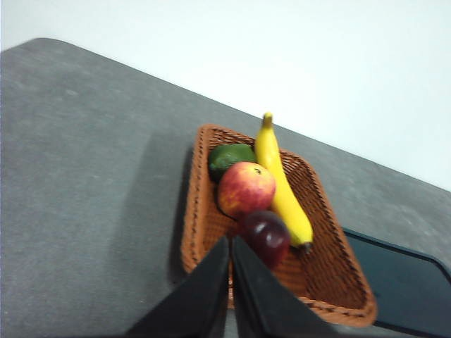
Tell me where the plum is, measured from the fingertips: x, y, z in centimetres, camera axes x right, y down, z forward. (3.6, 3.8, 19.6)
With x right, y down, z forward as the camera axes, give the position of the yellow banana relative to the gripper's fingertips in centimetres. (6.8, -0.7, 30.9)
